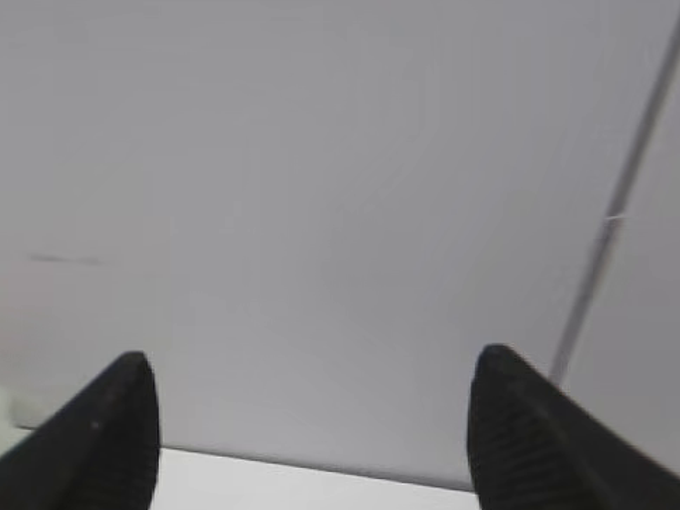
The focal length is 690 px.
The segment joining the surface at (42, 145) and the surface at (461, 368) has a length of 22.2 cm.
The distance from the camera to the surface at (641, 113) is 24.5 cm.
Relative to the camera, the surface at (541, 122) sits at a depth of 25.3 cm.
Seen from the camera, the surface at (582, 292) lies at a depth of 30.4 cm.
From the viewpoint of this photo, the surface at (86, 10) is 25.5 cm away.
